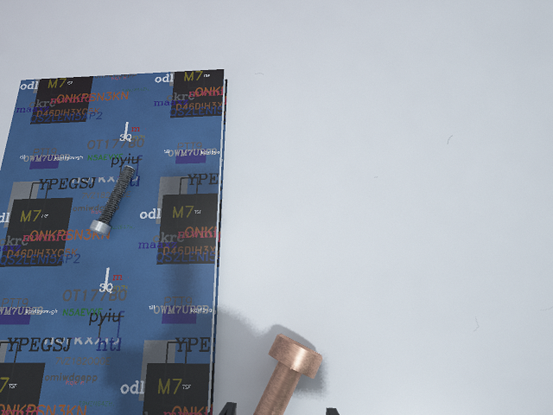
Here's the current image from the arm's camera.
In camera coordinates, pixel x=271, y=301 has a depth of 27.3 cm.
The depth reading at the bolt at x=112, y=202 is 28.1 cm.
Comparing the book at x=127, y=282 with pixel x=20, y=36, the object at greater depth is pixel x=20, y=36.
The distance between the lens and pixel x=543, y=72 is 31.0 cm.
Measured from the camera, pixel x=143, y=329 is 26.1 cm away.
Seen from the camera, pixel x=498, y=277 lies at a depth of 26.6 cm.
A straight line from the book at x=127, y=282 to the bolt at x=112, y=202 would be 5.5 cm long.
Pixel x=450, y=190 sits 28.7 cm from the camera.
